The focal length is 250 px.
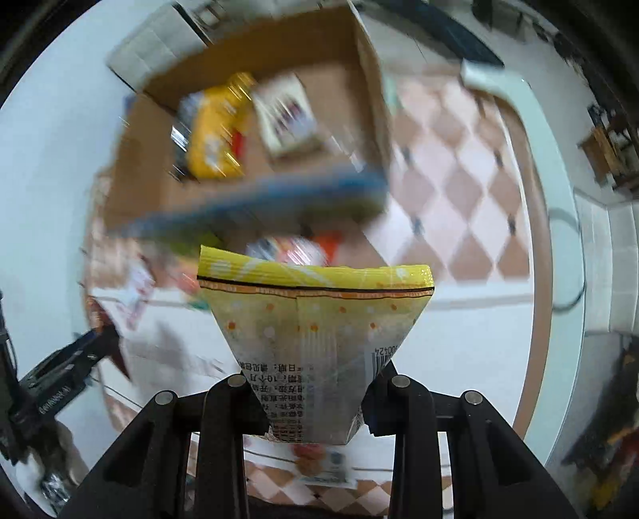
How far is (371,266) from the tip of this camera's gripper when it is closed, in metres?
0.152

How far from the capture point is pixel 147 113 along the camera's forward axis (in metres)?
0.275

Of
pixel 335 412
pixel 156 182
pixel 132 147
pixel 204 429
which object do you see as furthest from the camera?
pixel 156 182

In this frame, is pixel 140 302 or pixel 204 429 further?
pixel 140 302

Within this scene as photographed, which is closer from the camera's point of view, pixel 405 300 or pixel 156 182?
pixel 405 300

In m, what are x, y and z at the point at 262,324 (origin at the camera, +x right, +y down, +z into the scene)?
(-0.016, 0.015, 0.066)

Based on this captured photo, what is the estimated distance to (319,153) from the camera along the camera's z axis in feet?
0.901

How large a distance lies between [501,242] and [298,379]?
0.275 metres

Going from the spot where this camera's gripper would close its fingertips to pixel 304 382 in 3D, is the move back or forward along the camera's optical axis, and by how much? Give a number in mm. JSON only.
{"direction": "back", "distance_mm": 57}

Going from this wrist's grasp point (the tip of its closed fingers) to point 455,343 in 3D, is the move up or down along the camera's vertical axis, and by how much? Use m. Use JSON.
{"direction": "down", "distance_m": 0.046}

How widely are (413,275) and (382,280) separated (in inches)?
0.42

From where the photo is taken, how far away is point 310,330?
2.67 inches

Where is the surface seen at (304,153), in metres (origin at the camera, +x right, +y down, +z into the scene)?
(-0.019, -0.142, 0.280)

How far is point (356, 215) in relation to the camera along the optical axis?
270 millimetres

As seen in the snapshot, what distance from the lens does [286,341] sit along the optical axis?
6.8 centimetres

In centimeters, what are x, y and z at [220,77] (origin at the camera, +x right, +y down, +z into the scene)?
(-14.8, -28.6, 26.2)

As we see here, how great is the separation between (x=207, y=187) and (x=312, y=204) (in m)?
0.194

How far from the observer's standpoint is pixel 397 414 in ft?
0.232

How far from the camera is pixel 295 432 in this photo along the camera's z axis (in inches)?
3.21

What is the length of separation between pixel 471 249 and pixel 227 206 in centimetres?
25.3

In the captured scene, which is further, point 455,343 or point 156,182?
point 156,182

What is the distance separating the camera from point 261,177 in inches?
11.59

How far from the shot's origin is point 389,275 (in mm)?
70

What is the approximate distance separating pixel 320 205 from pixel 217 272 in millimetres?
171

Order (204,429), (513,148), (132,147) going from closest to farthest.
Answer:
1. (204,429)
2. (513,148)
3. (132,147)

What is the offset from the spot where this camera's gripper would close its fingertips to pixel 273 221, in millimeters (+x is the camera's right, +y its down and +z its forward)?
(-52, -90, 136)

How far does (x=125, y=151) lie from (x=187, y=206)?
0.481 ft
